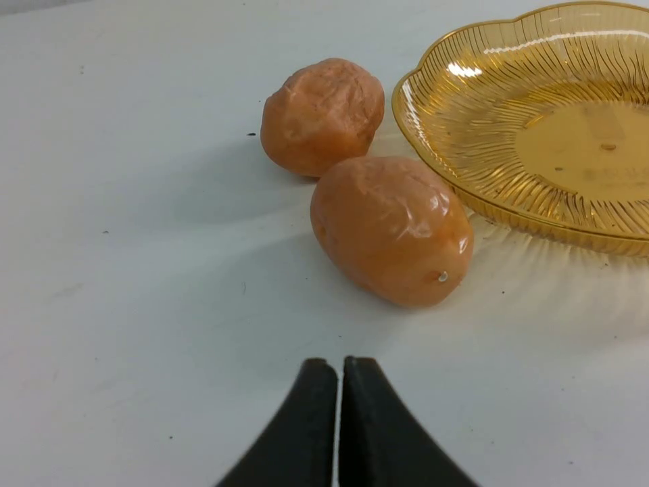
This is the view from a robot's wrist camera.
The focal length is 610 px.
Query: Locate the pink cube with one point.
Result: I don't see a pink cube.
